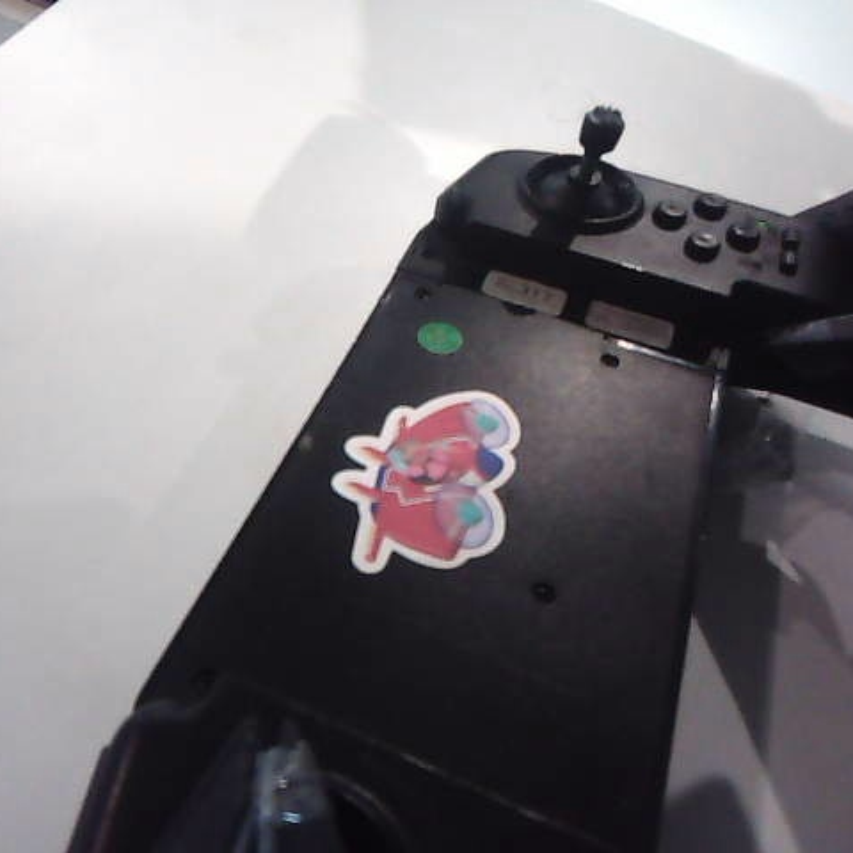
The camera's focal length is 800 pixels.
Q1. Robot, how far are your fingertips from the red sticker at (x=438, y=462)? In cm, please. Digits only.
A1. 7.7

